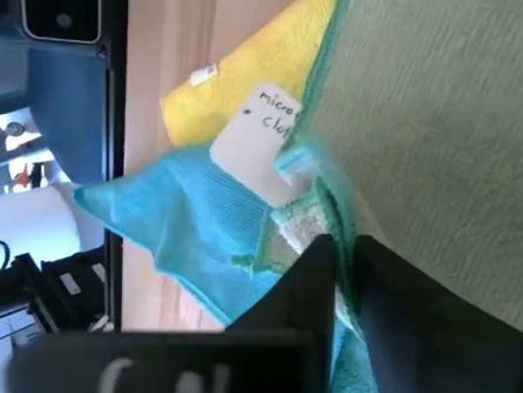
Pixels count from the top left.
In the photo, is the teal towel near (178, 208) further right or further left than the yellow towel near (273, 58)?
left

Judging by the picture, is the white label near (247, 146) right of the gripper or left of it?
left

Which way does the teal towel near (178, 208) have to go in the picture to reach the yellow towel near (273, 58)? Up or down?
up

Picture-wise, does getting the teal towel near (178, 208) to the white label require moving it down or up?
up

